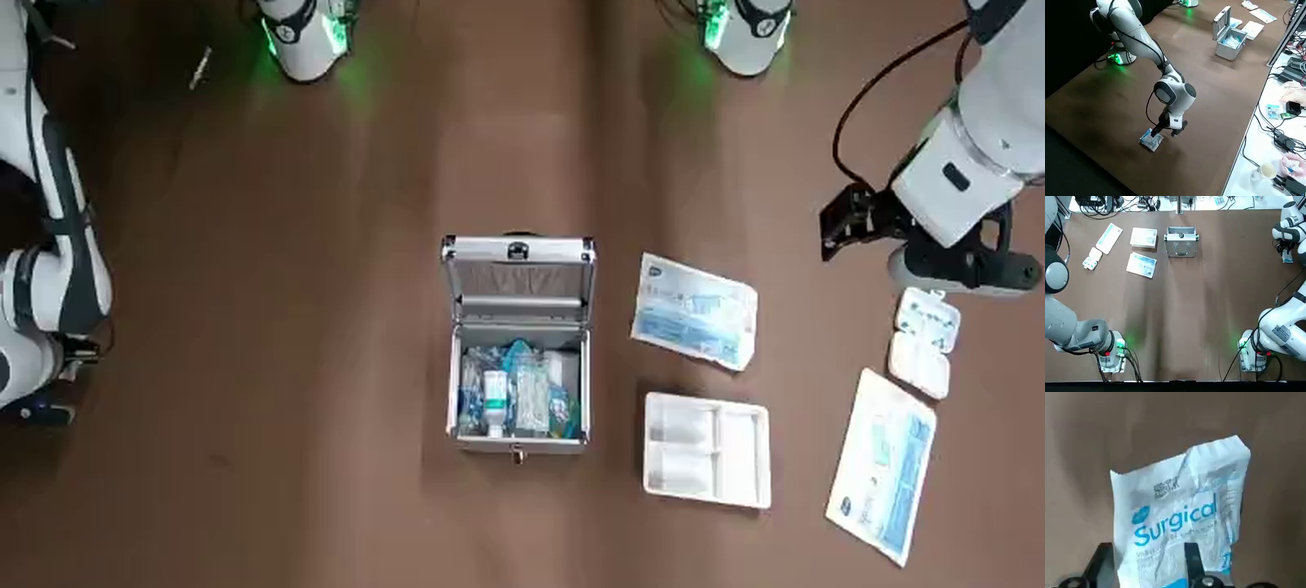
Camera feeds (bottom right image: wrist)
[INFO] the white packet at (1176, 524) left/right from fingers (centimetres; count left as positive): -1.4
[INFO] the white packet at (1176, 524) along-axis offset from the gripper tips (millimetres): 6
